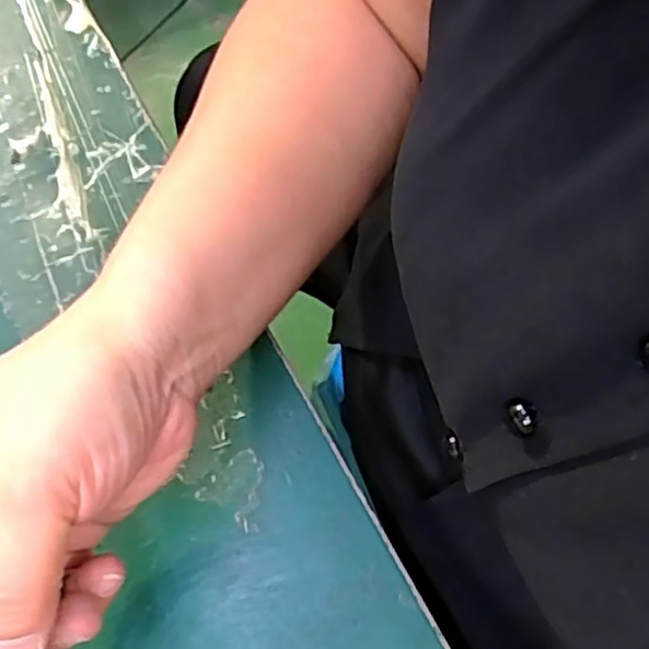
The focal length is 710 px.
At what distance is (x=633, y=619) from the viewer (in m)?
0.179

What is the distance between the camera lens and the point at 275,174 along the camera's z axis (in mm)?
257

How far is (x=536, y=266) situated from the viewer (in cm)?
18.3

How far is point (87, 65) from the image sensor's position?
14.41 inches

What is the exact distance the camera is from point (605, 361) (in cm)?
16.9

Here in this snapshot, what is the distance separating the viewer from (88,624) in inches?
8.13

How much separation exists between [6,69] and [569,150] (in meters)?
0.306

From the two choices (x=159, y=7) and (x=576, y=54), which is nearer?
(x=576, y=54)

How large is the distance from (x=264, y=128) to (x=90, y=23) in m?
0.172

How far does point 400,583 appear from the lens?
0.258 meters

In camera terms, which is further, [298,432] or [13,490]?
[298,432]

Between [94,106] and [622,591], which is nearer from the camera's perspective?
[622,591]

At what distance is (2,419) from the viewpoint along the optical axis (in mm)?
191

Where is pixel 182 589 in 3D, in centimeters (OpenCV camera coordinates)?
(-5.2, 9.8, 26.2)

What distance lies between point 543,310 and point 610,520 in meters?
0.055

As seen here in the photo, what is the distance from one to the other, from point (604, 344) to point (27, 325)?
24.1 centimetres

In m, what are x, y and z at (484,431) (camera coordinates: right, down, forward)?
(0.047, 0.031, 0.207)

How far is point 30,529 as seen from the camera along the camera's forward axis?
181 mm

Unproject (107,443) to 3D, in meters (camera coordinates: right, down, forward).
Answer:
(-0.059, 0.032, 0.194)

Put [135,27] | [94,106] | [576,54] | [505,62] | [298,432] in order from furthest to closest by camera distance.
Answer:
[135,27]
[94,106]
[298,432]
[505,62]
[576,54]

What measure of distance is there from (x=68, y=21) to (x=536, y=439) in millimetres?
330

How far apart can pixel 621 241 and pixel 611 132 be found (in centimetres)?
2.7

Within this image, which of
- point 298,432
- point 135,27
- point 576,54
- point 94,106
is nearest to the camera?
point 576,54
